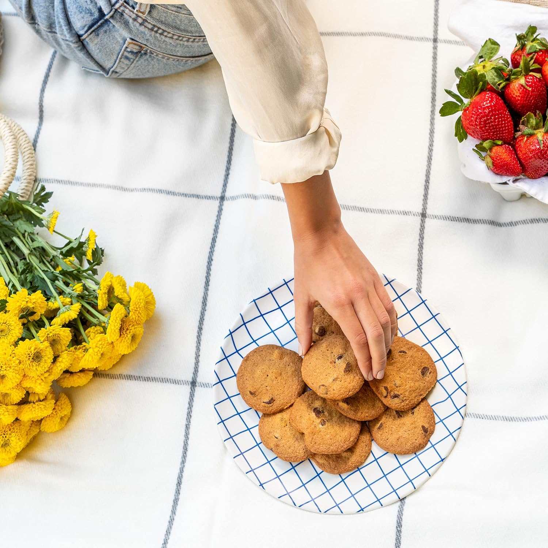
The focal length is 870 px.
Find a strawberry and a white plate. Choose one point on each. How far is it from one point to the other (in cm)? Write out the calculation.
Strawberry: pixel (478, 110), depth ≈ 74.0 cm
White plate: pixel (380, 462), depth ≈ 75.1 cm
Offset in the image plane ≈ 31.3 cm
Depth offset = 75.1 − 74.0 = 1.1 cm
Distance = √(offset in the image plane² + depth offset²) = √(31.3² + 1.1²) = 31.3 cm
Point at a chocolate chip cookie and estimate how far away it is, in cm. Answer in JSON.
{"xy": [405, 376], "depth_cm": 73.5}
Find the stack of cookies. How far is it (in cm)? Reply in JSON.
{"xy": [338, 399], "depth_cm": 71.8}
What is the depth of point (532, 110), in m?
0.748
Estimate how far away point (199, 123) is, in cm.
89.1
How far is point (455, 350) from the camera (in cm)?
76.9
